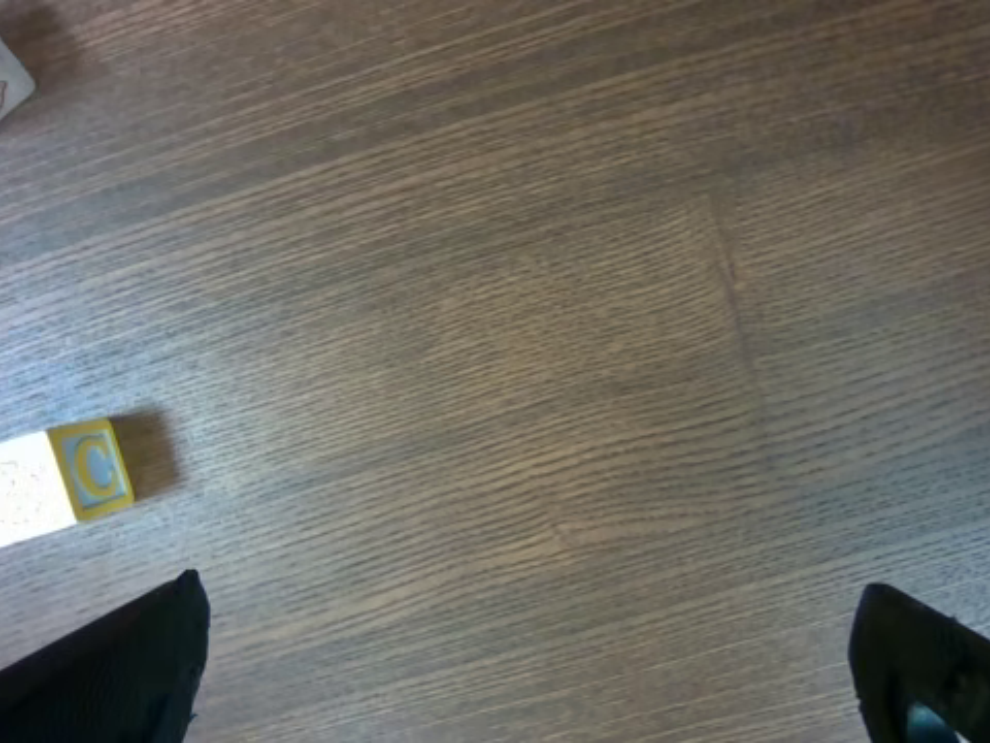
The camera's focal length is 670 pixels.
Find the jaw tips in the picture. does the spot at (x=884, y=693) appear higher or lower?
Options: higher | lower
lower
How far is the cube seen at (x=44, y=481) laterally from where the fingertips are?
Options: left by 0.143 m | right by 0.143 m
left by 0.143 m
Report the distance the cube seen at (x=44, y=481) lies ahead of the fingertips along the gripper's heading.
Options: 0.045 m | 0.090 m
0.090 m
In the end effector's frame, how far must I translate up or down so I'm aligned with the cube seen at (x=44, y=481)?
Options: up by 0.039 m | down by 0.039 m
down by 0.039 m
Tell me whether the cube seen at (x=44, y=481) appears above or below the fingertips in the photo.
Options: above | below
above
